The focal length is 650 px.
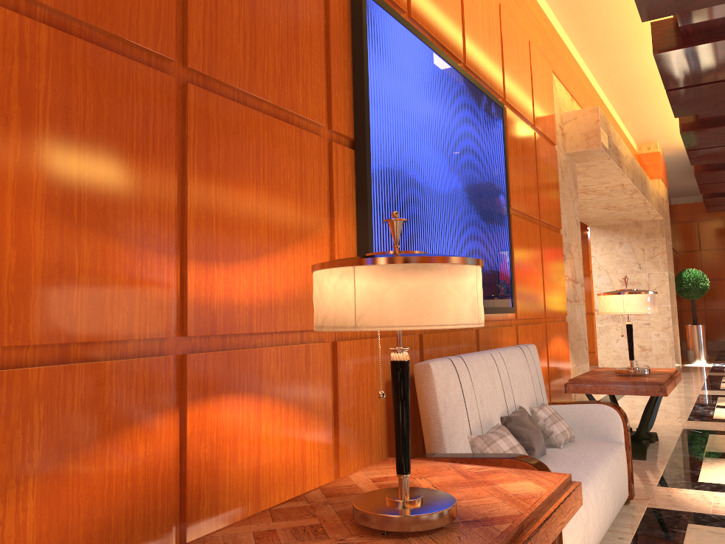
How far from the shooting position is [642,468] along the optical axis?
4734mm

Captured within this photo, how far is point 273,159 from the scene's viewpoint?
227cm

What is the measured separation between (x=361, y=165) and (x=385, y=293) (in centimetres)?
132

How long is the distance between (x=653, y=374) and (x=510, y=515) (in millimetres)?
4079

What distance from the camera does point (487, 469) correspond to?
2.26 meters

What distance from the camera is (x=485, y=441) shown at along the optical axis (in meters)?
2.85

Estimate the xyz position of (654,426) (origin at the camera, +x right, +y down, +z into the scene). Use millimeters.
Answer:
(2834, 1497, 6398)

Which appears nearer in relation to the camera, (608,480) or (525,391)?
(608,480)

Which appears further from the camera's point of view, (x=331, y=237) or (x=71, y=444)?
(x=331, y=237)

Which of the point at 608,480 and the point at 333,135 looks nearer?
the point at 333,135

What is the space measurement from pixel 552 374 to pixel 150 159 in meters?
4.34

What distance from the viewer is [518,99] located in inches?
198

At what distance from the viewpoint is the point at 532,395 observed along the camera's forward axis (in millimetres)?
3740

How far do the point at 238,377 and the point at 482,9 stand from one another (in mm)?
3408

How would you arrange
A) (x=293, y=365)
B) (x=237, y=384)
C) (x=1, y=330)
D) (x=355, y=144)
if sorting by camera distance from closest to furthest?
(x=1, y=330), (x=237, y=384), (x=293, y=365), (x=355, y=144)

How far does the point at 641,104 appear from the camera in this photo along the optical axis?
964 cm

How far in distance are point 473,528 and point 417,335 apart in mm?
1595

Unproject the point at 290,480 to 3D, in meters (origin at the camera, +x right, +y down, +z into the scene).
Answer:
(-0.25, 0.71, 2.26)

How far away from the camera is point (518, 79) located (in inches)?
200

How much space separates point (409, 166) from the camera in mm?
3113

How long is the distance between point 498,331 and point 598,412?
0.77 metres

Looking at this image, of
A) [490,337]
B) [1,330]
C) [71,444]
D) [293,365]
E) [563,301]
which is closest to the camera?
[1,330]

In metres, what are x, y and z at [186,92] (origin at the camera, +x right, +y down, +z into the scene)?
(-0.52, -0.53, 1.92)
